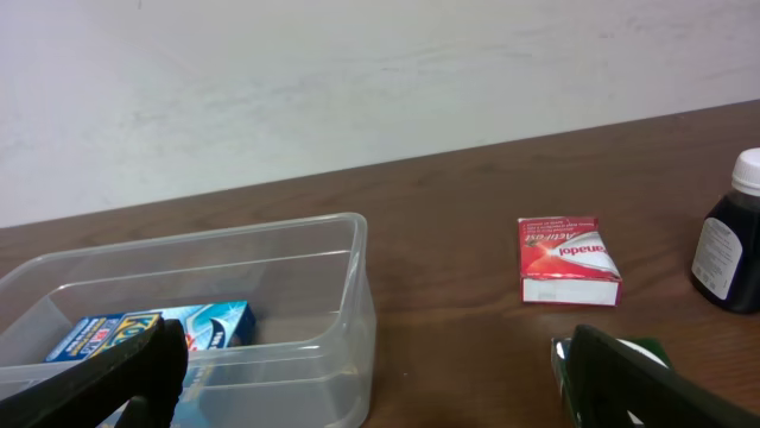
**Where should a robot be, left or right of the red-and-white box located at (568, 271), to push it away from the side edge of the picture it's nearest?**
Right

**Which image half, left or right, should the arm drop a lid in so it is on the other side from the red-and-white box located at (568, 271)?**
Left

